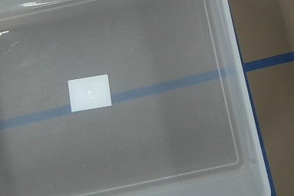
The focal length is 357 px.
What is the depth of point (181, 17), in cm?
40.0
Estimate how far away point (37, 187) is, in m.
0.387
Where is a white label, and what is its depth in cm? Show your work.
Position in the image: (89, 91)
Edges: (70, 96), (109, 90)
Size in the image = sqrt((109 - 70)^2 + (96 - 90)^2) = 39 px
Actual size ≈ 4.4 cm
Depth = focal length * actual size / size in the image = 357 * 4.4 / 39 = 40.3 cm
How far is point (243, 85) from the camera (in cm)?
29.5
